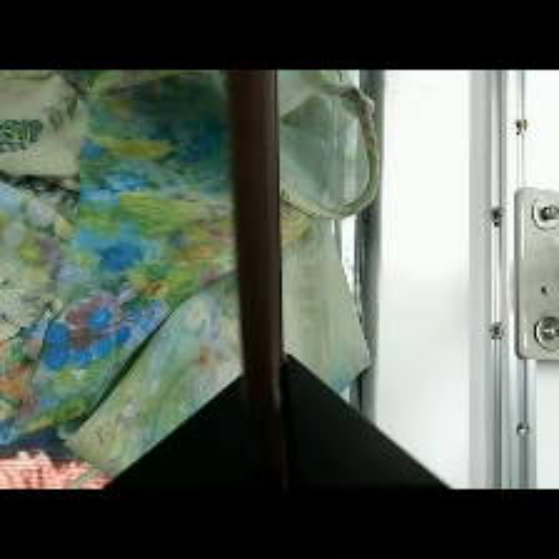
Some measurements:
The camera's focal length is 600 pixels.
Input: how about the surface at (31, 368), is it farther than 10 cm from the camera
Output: Yes
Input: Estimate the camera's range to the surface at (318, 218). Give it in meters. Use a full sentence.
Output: From where the picture was taken, the surface at (318, 218) is about 0.305 m away.
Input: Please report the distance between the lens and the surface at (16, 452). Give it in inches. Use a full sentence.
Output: Along the camera's viewing axis, the surface at (16, 452) is 10.0 in out.
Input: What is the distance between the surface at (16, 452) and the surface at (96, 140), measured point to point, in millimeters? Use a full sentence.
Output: The direct distance between the surface at (16, 452) and the surface at (96, 140) works out to 138 mm.
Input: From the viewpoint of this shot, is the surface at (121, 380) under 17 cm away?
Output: No
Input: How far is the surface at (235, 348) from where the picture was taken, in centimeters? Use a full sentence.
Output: The surface at (235, 348) appears at a camera distance of 26.5 cm.
